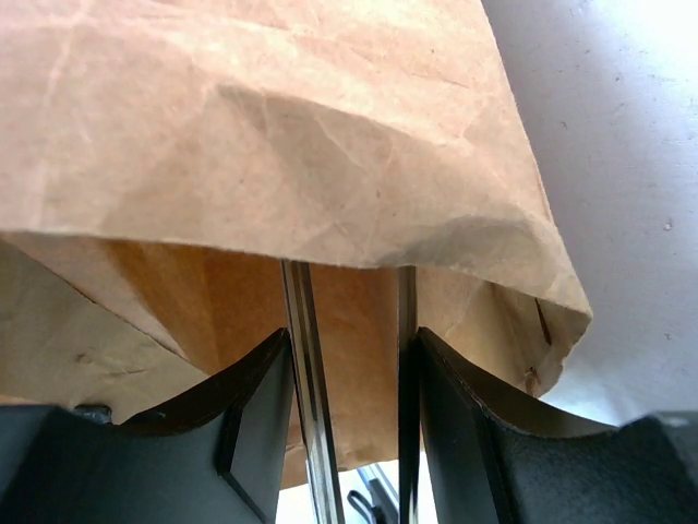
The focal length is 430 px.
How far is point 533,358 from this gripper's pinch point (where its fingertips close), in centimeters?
6.5

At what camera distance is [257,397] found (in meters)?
0.090

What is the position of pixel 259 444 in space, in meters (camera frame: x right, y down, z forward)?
(-0.021, 0.038, 0.093)

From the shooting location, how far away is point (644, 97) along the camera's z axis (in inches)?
4.20

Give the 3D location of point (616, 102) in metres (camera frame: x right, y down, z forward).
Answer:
(0.070, -0.045, 0.114)

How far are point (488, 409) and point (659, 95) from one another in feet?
0.286

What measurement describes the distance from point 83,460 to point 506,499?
5.5cm

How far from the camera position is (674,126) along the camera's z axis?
101 millimetres

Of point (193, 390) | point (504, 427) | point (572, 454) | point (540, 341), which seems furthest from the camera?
point (540, 341)

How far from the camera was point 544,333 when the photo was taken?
148 millimetres

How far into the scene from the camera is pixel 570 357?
15.4cm

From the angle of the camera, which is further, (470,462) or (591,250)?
(591,250)

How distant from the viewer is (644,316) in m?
0.122

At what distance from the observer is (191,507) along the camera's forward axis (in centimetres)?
5.9

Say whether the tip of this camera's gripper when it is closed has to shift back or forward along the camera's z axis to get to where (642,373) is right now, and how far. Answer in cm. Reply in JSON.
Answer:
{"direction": "back", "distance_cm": 2.3}

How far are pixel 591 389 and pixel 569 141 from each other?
0.277ft

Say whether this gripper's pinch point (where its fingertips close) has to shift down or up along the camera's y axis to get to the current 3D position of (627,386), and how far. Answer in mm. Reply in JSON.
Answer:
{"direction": "down", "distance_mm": 19}

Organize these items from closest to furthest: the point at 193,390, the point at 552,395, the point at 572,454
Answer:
the point at 572,454, the point at 193,390, the point at 552,395

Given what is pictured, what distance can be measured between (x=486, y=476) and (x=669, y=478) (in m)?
0.040

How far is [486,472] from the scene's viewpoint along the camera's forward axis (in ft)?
0.235

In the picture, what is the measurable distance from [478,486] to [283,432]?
0.207 feet

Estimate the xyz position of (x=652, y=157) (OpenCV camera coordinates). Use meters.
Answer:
(0.075, -0.028, 0.108)

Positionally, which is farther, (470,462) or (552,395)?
(552,395)

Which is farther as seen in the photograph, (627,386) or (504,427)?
(627,386)

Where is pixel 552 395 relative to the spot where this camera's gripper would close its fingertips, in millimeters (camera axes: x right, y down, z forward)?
(79, 33, 20)

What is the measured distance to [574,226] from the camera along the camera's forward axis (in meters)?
0.138

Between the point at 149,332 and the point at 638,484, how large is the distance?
0.572 feet
